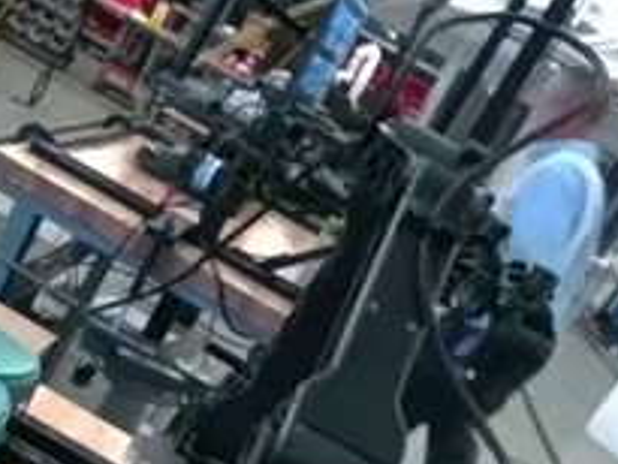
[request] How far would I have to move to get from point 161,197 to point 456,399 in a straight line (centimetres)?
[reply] approx. 153.5 centimetres
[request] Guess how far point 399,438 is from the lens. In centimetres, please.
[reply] approx. 48.4 centimetres
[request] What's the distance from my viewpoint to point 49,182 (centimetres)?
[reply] approx. 182.4 centimetres
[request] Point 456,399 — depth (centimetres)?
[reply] approx. 52.1 centimetres
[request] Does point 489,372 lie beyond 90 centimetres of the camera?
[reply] no
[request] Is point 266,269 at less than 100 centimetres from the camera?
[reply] no
